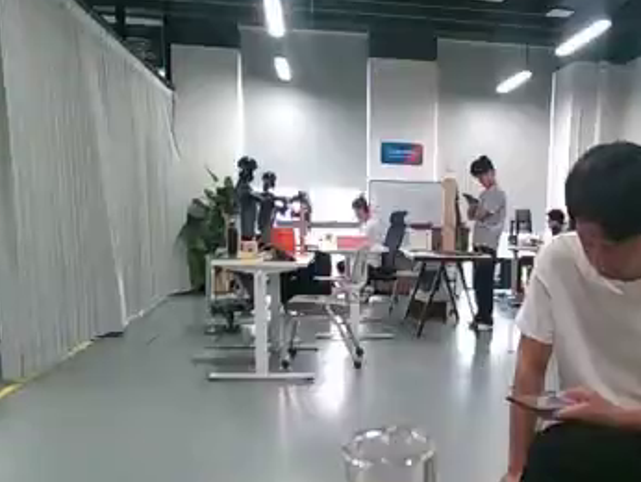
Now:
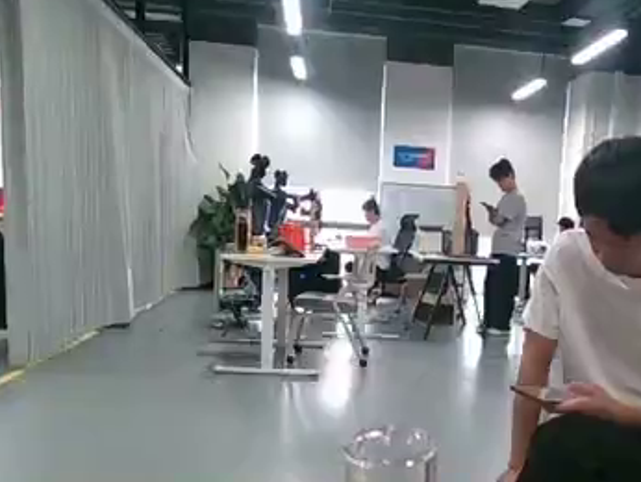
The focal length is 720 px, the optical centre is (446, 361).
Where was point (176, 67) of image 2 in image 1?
[159, 72]
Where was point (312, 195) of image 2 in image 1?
[301, 196]
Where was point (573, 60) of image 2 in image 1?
[557, 51]
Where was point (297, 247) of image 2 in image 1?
[288, 251]
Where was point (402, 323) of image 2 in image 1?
[396, 321]
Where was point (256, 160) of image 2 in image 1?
[243, 163]
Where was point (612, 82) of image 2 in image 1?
[597, 72]
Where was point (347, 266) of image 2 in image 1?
[338, 266]
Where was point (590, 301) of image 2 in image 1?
[583, 305]
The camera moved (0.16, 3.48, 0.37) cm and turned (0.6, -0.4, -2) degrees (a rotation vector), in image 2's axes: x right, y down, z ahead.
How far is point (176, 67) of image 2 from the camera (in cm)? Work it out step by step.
Match in image 1: (159, 72)
Lens distortion: small
Without the rotation = (159, 72) rotated by (-0.6, 0.4, 2) degrees = (176, 72)
Disparity in y = 72 - 67 = 5 px, too small to triangulate
Estimated depth: about 642.3 cm
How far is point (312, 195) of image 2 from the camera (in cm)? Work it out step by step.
Match in image 1: (301, 196)
Lens distortion: small
Without the rotation = (301, 196) rotated by (-0.6, 0.4, 2) degrees = (312, 199)
Disparity in y = 199 - 195 = 4 px, too small to triangulate
Estimated depth: about 605.6 cm
